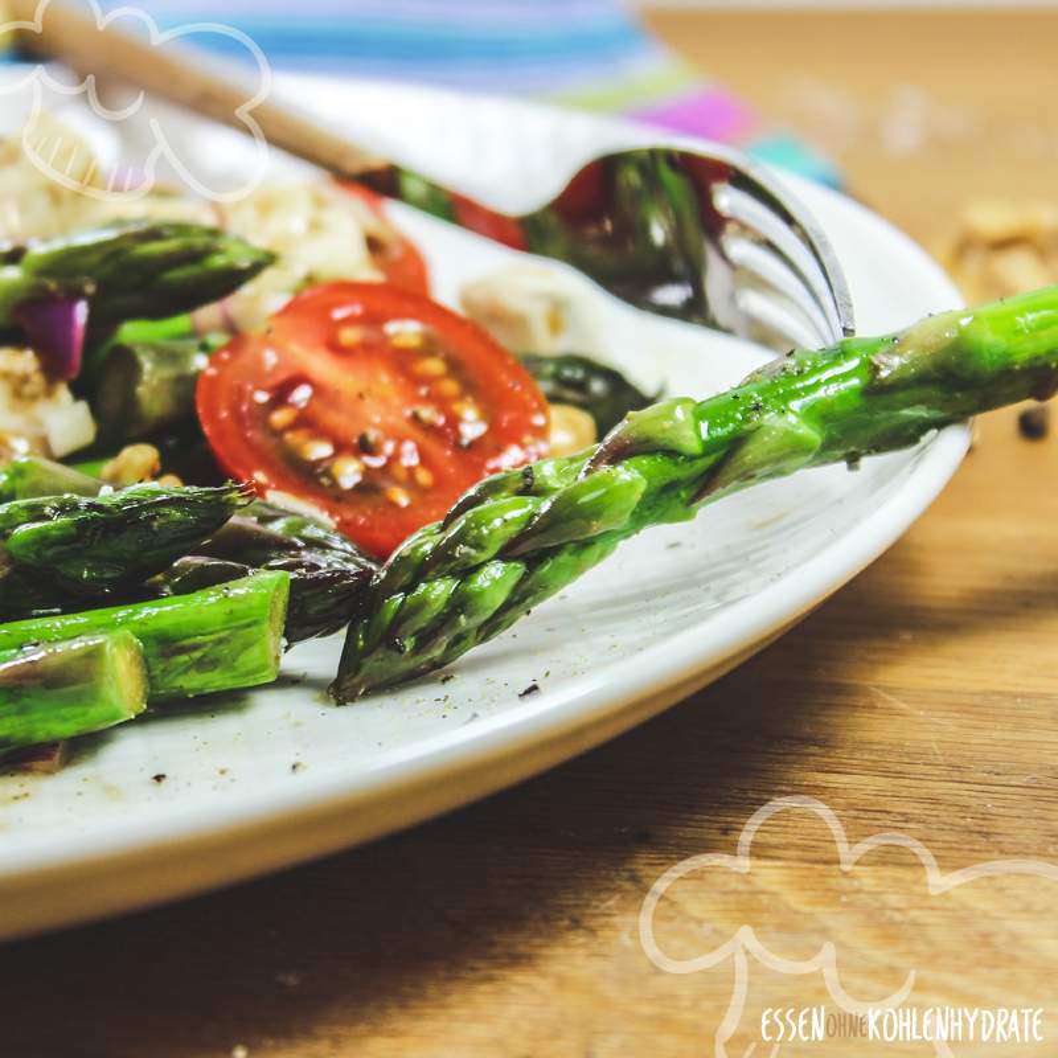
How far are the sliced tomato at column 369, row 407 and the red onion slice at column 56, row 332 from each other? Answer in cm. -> 3.6 cm
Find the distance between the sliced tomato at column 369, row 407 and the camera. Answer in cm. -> 19.9 cm
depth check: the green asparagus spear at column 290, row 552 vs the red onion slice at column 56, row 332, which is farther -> The red onion slice
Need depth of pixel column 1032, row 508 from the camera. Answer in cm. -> 22.2 cm
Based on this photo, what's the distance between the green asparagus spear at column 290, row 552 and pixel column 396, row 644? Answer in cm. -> 1.7 cm
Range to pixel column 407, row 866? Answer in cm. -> 16.8 cm
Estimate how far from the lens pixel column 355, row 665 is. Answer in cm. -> 16.8 cm
